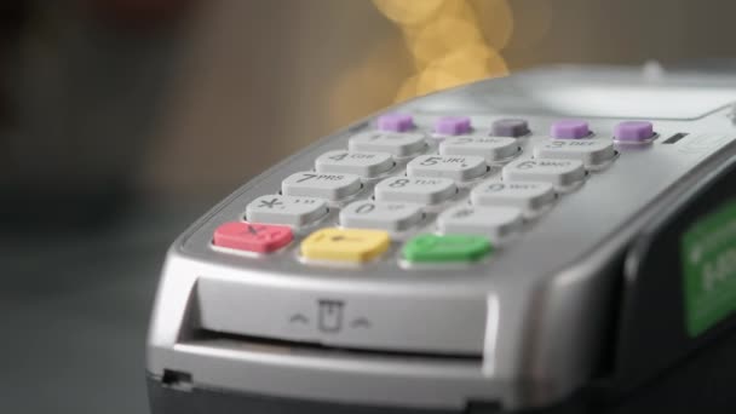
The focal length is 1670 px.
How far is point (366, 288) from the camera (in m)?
0.315
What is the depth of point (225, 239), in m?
0.343
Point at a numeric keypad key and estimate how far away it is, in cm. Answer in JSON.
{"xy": [481, 220], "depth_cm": 32.3}
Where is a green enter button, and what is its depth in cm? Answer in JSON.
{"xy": [446, 248], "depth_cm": 31.5}
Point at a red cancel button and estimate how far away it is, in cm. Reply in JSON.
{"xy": [252, 236], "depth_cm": 33.9}
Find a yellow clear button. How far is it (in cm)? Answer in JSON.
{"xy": [345, 245], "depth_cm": 32.6}
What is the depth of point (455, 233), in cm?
32.5
